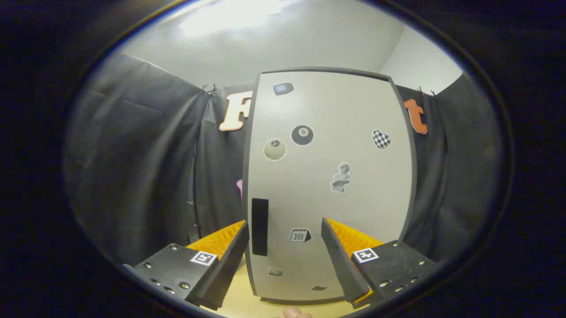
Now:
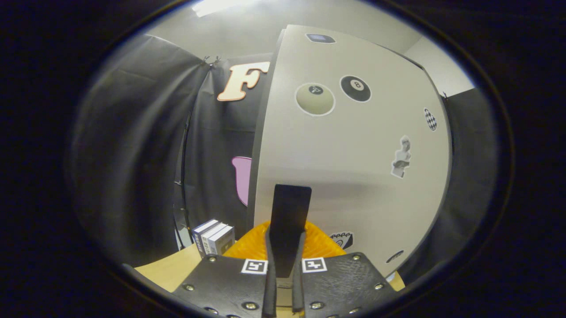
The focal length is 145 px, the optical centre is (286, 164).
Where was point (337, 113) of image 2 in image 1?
[288, 157]
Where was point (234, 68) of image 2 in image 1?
[230, 97]
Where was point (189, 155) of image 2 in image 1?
[199, 179]
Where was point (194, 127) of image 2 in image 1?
[201, 154]
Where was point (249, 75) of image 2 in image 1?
[244, 105]
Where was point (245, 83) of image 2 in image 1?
[241, 113]
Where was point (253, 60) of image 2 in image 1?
[246, 88]
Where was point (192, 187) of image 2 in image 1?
[203, 207]
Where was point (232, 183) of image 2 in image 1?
[238, 203]
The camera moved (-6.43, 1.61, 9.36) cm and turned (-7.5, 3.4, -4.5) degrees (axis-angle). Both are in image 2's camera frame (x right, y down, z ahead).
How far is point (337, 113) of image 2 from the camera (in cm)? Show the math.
In image 1: (288, 157)
Lens distortion: too large to triangulate
Estimated depth ≈ 15.3 cm
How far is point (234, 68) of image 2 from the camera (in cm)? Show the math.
In image 1: (230, 97)
Lens distortion: too large to triangulate
Estimated depth ≈ 64.1 cm
